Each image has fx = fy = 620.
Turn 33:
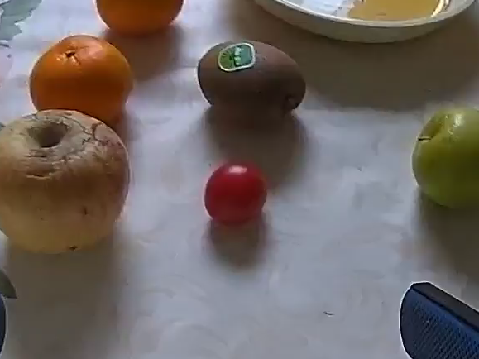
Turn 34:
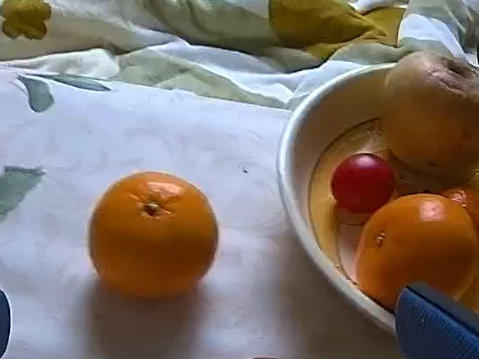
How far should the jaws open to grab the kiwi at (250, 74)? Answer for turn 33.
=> 39 mm, roughly.
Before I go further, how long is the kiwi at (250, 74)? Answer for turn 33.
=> Around 60 mm long.
